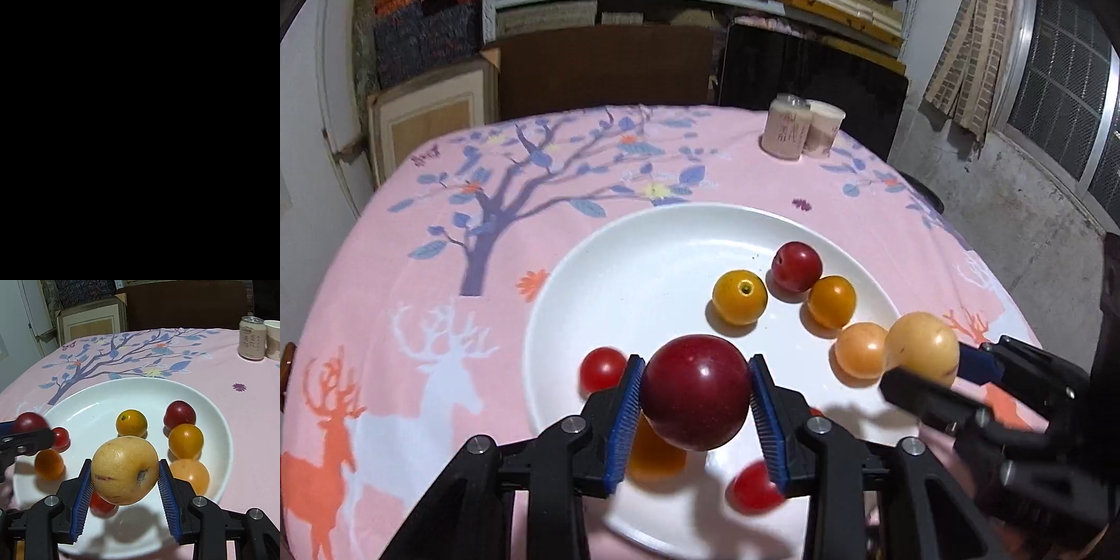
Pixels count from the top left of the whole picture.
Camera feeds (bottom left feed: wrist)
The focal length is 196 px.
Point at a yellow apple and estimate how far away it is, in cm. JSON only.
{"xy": [125, 472], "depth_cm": 9.4}
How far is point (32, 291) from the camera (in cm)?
122.8
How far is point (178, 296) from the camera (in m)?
1.069
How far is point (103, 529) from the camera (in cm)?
16.3
